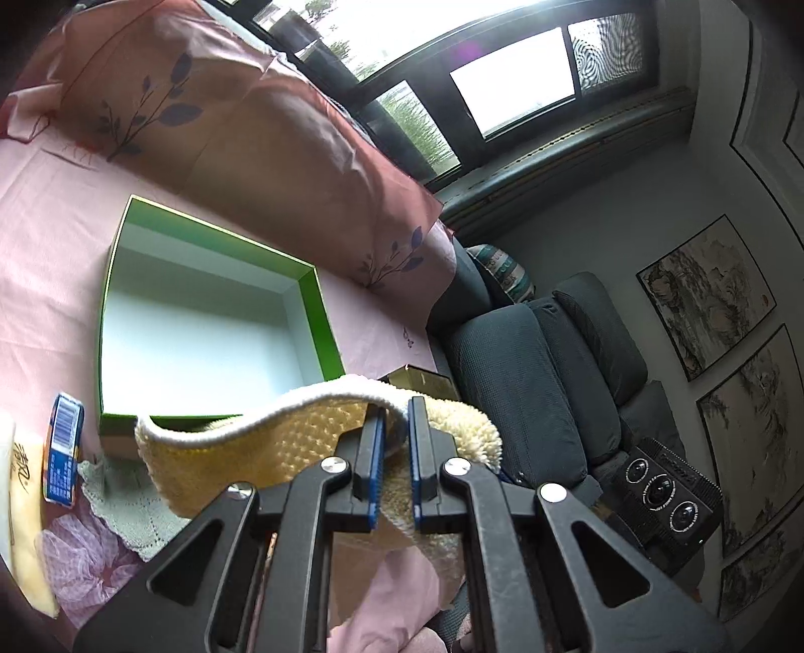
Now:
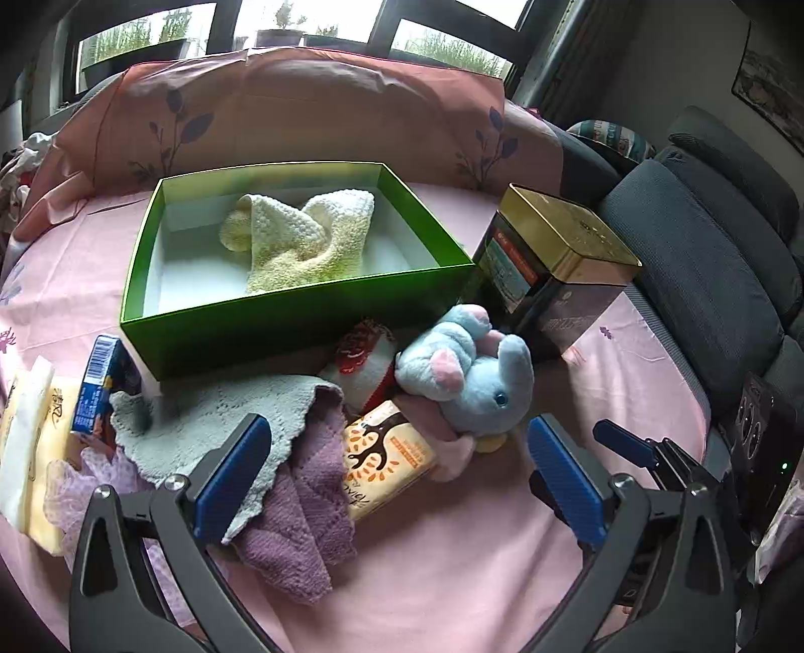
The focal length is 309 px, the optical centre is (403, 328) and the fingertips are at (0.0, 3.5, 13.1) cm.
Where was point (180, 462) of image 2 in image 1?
[159, 536]
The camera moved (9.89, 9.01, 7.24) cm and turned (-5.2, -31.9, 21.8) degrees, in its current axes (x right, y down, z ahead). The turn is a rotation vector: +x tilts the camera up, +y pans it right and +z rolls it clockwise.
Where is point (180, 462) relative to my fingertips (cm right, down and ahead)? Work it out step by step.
In image 1: (159, 536)
Lens distortion: large, but it has little effect on this depth
With the camera's turn undone = (159, 536) rotated by (5.2, 31.9, -21.8) degrees = (436, 500)
Parallax in x = 436 - 180 = 256 px
Pixels from centre = 436 - 403 = 33 px
Depth = (focal length * move right - pixels from centre * move ahead) / parallax = (309 * 9.89 - 33 * 7.24) / 256 = (3056.01 - 238.92) / 256 = 2817.09 / 256 = 11.0 cm
Right of the camera: about -10.8 cm
Down from the camera: about 6.5 cm
From the fingertips = (right, down, depth) - fingertips = (-10.8, 6.5, 11.0) - (0.0, 3.5, 13.1) = (-10.8, 3.0, -2.1) cm
Between the fingers? no
